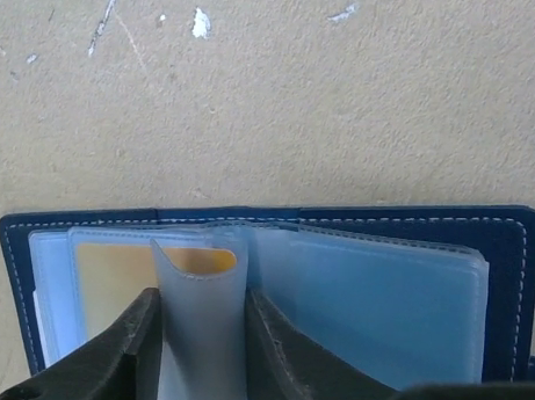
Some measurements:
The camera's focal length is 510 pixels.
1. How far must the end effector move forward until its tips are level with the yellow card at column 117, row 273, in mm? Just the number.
11
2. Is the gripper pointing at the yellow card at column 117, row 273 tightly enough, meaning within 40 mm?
Yep.
